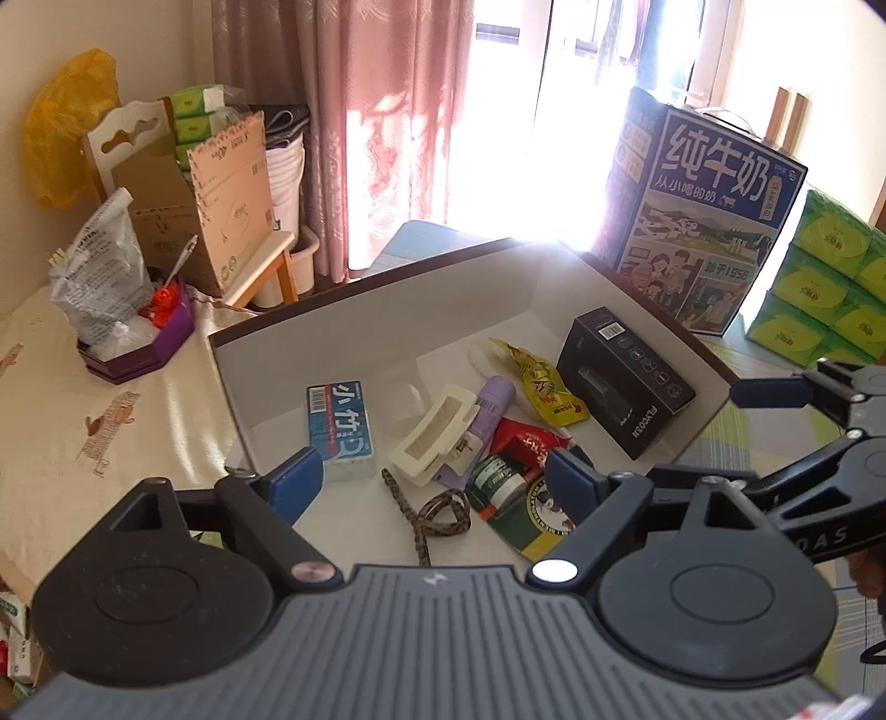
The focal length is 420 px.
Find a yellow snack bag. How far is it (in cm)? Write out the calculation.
Pixel: (552, 398)
Opposite edges: (510, 345), (572, 422)
Size in pixels = sqrt((572 - 510)**2 + (422 - 345)**2) = 99 px
Physical size ~ 9.5 cm
Distance = focal length * physical size / size in pixels = 420 * 9.5 / 99 = 40.3 cm
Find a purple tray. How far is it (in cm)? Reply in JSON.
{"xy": [149, 358], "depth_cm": 71.3}
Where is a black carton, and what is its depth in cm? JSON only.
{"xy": [632, 391], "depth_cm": 33.1}
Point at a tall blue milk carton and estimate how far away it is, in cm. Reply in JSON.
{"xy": [699, 198], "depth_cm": 35.3}
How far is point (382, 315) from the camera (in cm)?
35.2
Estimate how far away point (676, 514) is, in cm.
8.0
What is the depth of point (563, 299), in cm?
43.2
